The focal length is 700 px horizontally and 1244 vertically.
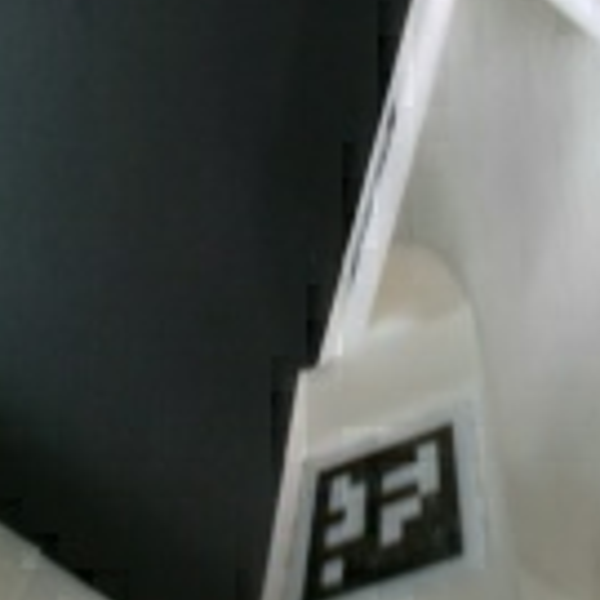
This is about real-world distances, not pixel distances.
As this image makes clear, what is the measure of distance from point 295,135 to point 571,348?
2.46 inches

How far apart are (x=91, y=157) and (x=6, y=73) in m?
0.018

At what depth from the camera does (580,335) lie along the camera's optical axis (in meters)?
0.142

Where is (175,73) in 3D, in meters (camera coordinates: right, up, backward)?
(-0.025, 0.025, -0.143)

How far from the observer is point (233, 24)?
0.140 metres

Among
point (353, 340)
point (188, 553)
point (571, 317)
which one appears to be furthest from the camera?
point (188, 553)

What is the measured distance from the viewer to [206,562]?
0.538 ft

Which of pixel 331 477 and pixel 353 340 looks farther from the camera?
pixel 353 340

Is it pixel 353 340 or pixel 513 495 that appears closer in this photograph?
pixel 353 340

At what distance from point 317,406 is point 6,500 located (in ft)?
0.296

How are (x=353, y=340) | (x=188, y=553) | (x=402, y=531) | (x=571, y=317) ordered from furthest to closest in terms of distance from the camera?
(x=188, y=553) > (x=571, y=317) > (x=353, y=340) > (x=402, y=531)

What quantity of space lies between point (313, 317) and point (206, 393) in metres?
0.026

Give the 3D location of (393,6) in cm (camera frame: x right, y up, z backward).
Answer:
(1.8, 3.2, -13.5)

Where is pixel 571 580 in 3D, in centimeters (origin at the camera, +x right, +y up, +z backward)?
(6.1, -3.5, -15.3)

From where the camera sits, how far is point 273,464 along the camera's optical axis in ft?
0.516

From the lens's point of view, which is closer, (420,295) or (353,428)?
(353,428)

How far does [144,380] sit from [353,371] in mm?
60

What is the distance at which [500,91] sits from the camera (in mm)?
135

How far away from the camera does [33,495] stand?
0.543 feet

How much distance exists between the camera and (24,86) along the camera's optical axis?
0.483 feet

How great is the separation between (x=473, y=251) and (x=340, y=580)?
0.230ft

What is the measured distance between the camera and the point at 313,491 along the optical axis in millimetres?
96

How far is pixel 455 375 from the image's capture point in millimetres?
105
